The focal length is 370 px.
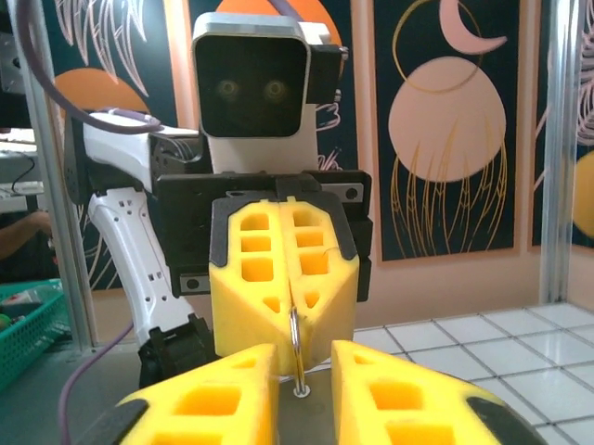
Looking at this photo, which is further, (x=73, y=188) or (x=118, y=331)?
(x=118, y=331)

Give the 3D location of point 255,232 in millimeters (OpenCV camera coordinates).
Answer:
(-15, 2, 133)

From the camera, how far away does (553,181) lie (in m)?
0.786

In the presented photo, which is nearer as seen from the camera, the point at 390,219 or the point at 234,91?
the point at 234,91

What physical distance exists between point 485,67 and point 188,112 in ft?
1.993

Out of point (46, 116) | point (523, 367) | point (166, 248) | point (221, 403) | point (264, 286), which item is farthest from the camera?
point (46, 116)

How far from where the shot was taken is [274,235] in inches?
5.20

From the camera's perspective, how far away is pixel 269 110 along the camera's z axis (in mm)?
154

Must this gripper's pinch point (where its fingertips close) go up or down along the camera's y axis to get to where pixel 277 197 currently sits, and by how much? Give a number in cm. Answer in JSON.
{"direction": "up", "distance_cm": 4.6}

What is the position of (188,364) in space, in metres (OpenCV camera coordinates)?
(-0.121, 0.156, 0.410)

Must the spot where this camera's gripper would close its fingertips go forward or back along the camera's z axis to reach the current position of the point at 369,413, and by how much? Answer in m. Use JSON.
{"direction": "back", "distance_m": 0.034}

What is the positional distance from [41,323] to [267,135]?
0.733 meters

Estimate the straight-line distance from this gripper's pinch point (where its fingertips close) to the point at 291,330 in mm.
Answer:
11

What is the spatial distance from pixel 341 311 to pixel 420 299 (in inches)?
29.34

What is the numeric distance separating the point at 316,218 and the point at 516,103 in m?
0.815

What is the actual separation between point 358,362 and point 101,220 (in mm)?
458

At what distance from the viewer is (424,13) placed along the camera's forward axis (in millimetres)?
717

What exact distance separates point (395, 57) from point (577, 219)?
0.513 meters

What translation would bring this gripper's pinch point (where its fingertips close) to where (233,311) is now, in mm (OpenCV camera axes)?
(-22, -8, 20)

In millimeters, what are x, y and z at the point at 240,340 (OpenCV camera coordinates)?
(-18, 36, 115)

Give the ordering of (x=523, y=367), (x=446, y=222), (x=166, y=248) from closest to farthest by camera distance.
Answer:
1. (x=166, y=248)
2. (x=523, y=367)
3. (x=446, y=222)

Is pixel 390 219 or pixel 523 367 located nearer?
pixel 523 367

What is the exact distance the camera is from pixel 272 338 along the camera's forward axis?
0.343ft

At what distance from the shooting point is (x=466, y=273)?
0.812 metres

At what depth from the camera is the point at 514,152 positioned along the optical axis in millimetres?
784

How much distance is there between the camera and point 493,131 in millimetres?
772

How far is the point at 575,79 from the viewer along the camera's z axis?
73.5 centimetres
